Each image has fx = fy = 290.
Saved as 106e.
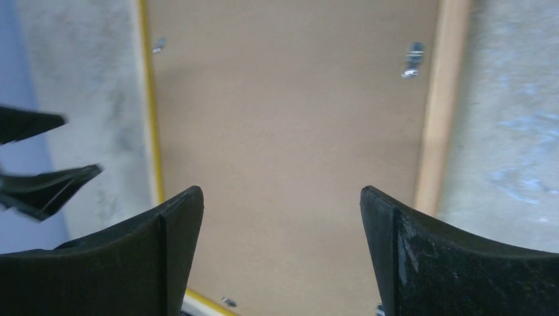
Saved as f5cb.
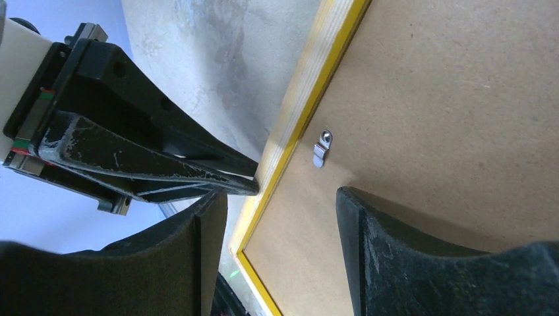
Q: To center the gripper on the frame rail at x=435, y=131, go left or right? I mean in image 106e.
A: That's right.
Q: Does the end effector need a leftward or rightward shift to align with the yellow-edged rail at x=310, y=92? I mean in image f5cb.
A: Right, no doubt.
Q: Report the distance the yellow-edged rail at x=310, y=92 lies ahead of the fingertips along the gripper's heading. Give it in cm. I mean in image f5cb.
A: Around 3.4 cm forward.
